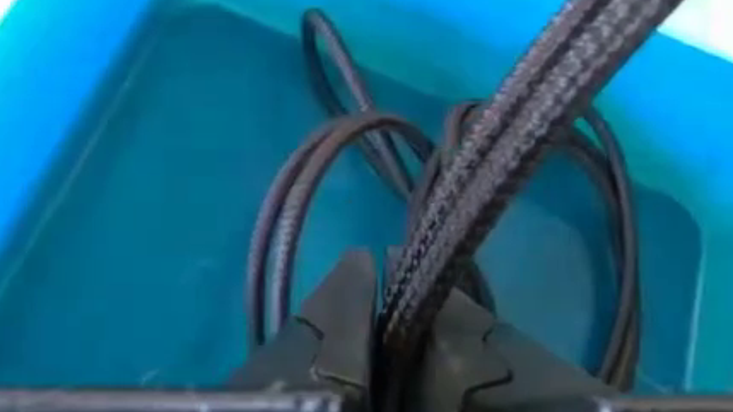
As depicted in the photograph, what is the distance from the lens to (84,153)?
0.188m

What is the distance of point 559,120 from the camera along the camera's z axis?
6.3 cm

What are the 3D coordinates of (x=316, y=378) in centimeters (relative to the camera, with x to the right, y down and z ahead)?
(-0.6, 1.9, 6.1)

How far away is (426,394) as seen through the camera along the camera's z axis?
0.247 feet

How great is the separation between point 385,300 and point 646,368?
169 millimetres

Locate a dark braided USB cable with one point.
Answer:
(552, 79)

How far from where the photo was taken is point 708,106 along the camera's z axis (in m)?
0.193

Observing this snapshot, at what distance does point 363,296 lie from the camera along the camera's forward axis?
8.3 centimetres

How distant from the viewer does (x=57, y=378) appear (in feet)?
0.550

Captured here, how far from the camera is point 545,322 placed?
20.6cm

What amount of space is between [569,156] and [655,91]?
36 millimetres

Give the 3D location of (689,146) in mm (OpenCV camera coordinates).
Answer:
(120, -22, 212)

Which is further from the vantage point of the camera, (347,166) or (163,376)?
(347,166)

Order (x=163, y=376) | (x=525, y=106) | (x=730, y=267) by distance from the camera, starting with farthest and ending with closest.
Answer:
(x=730, y=267) > (x=163, y=376) > (x=525, y=106)

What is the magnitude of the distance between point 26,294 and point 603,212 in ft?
0.697

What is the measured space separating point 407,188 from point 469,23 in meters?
0.061

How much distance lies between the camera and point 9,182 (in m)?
0.169
